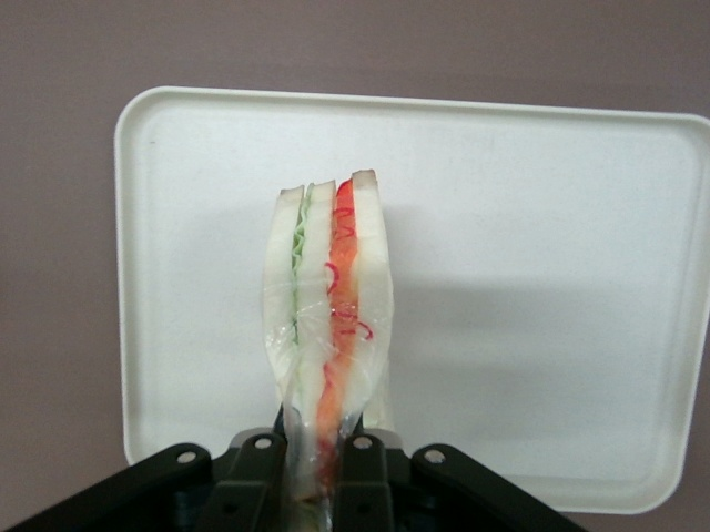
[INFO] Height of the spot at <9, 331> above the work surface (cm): 0
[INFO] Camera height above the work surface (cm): 28
